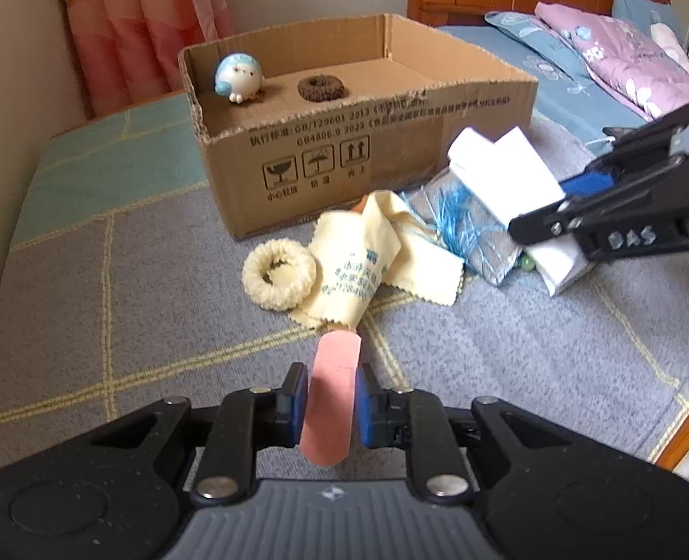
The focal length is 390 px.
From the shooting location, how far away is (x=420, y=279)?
0.220 m

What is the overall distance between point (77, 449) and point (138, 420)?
19 mm

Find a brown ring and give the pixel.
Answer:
(322,87)

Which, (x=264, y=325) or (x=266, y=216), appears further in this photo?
(x=266, y=216)

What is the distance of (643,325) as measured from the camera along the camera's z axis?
200 millimetres

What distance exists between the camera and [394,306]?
21.4cm

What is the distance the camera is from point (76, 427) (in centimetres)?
16.2

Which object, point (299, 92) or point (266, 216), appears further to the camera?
point (299, 92)

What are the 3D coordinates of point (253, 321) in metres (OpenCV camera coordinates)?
(-0.049, 0.023, 0.208)

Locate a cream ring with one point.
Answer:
(279, 273)

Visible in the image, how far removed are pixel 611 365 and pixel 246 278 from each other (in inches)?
8.55

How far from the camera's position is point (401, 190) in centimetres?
27.3

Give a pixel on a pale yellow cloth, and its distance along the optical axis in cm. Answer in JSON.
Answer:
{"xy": [373, 263], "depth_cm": 19.9}

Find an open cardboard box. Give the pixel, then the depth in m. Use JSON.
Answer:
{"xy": [389, 163], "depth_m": 0.250}

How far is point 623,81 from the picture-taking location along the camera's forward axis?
688 millimetres

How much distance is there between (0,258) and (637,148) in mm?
467

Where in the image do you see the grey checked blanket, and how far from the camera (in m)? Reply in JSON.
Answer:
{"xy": [126, 321], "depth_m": 0.205}

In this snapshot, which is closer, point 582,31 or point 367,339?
point 367,339

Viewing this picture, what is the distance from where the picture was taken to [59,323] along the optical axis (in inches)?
7.95

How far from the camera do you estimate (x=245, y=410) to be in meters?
0.088

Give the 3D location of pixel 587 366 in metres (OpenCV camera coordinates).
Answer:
(0.138, 0.048, 0.186)

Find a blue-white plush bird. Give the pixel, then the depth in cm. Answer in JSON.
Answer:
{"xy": [238, 77], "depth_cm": 31.9}

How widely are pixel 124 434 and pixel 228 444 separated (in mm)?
27
